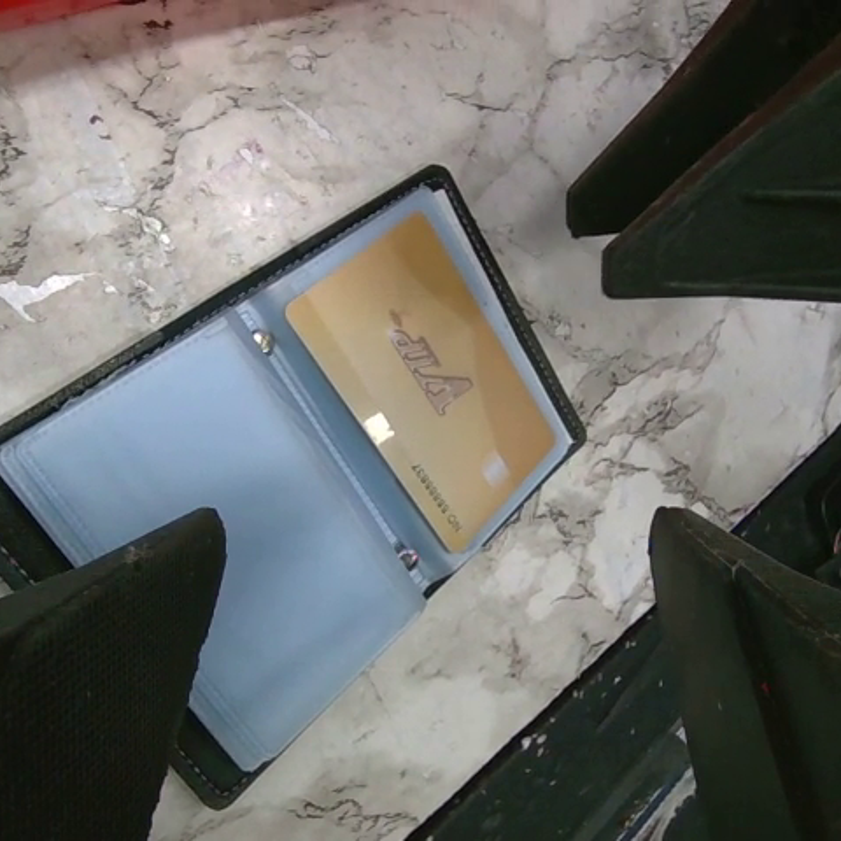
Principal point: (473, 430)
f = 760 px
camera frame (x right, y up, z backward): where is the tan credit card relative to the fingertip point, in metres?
(-0.013, 0.043, -0.062)
